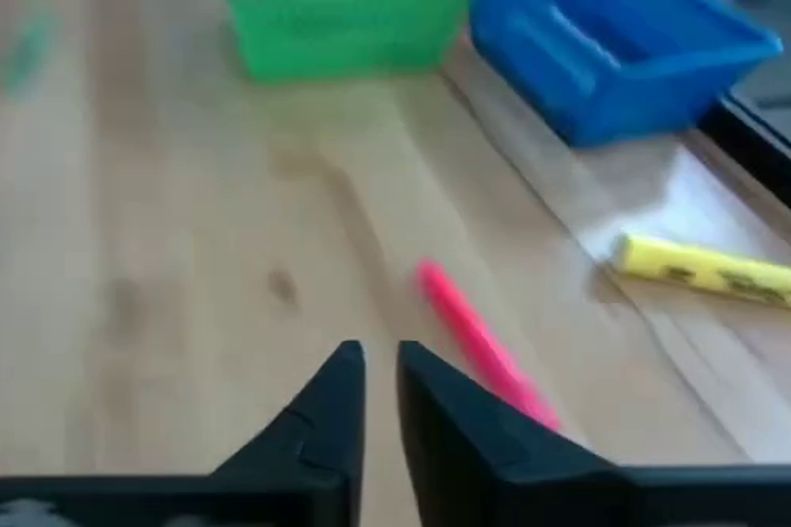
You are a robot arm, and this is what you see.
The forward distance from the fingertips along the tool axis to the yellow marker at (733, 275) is 5 inches.
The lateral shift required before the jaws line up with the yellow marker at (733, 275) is 6 inches to the right.
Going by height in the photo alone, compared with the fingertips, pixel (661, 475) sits lower.
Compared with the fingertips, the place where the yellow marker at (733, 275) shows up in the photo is higher.
